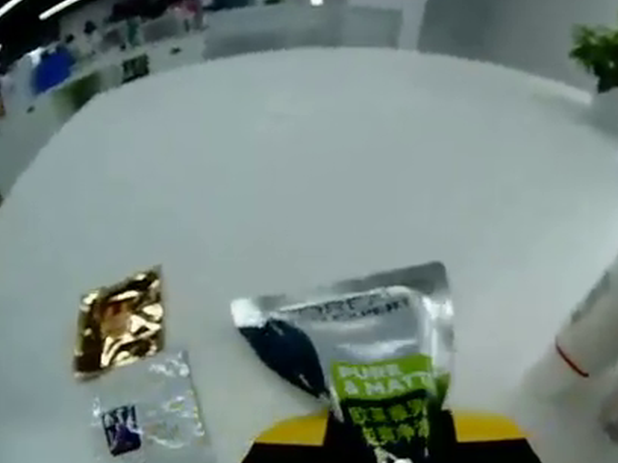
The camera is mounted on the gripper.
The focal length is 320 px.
Distance of the surface at [297, 65] relative to the surface at [270, 444]?
About 27.0 inches
Which of the white table near [318, 162] and the surface at [297, 65] is at the front, depth-wise?
The white table near [318, 162]
Which one is closer to the lens, the surface at [188, 159] or the gold sachet near [118, 320], in this image?
The gold sachet near [118, 320]
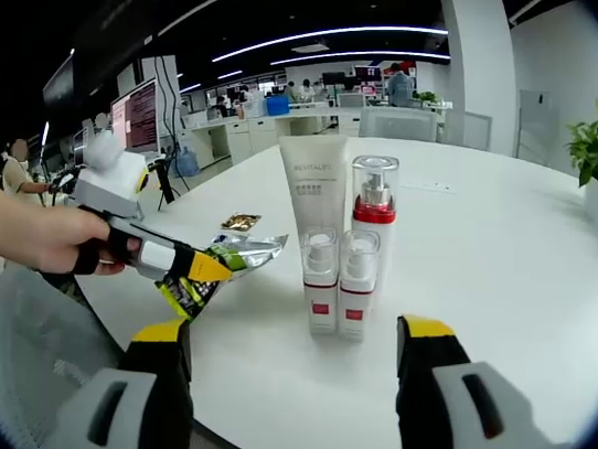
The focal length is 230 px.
Distance of the surface at [422, 342] relative to the bottles near [342, 285]?
About 3.9 inches
Which of the bottles near [342, 285] and the surface at [422, 342] is at the front, depth-wise?
The surface at [422, 342]
Which one is closer to the lens, the surface at [351, 143] or the surface at [295, 111], in this image?
The surface at [351, 143]
